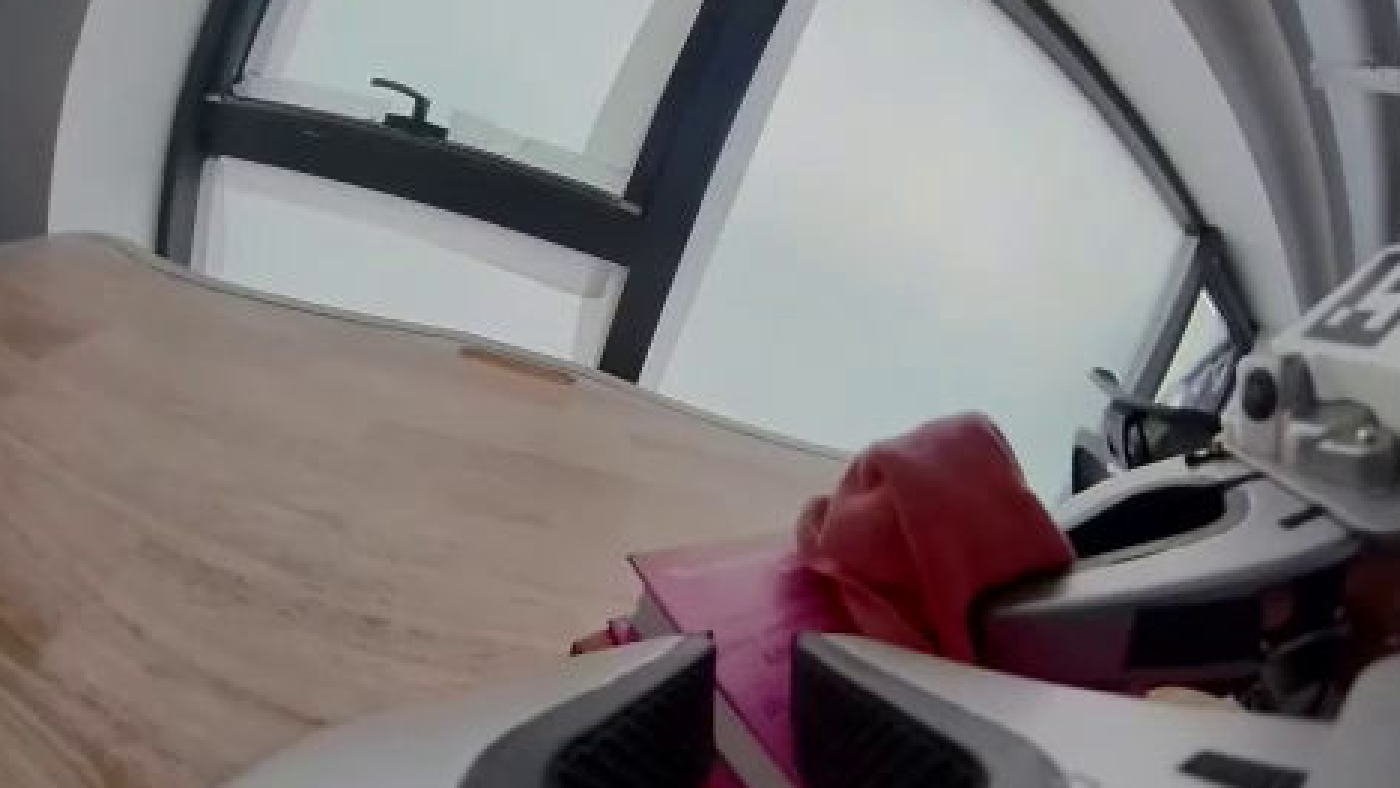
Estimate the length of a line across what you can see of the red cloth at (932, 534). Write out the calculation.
Actual size ~ 5.4 cm
Endpoints: (855, 457), (988, 590)
Apparent size = sqrt((988 - 855)**2 + (590 - 457)**2) = 188 px
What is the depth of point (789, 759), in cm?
9.3
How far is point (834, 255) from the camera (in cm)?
88.4
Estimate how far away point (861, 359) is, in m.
0.99
